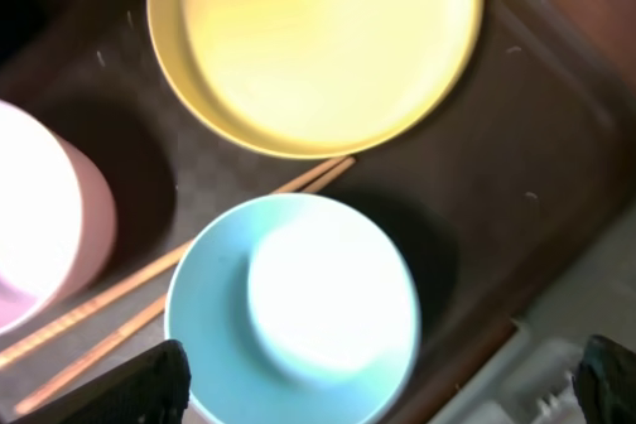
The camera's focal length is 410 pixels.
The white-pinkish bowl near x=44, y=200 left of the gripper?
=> Yes
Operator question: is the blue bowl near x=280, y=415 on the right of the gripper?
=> No
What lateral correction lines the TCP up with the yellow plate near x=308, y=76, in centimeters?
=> Roughly 4.0 centimeters to the left for the yellow plate near x=308, y=76.
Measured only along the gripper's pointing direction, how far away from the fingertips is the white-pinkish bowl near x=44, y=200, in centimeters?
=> About 14.2 centimeters, forward only.
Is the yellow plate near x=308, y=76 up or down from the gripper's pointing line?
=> In the gripper's own frame, pointing straight at the yellow plate near x=308, y=76 requires the gripper to move up.
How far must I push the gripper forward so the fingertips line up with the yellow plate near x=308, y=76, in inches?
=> 7.0 inches ahead.
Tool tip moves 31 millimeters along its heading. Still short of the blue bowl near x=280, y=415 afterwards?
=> Yes
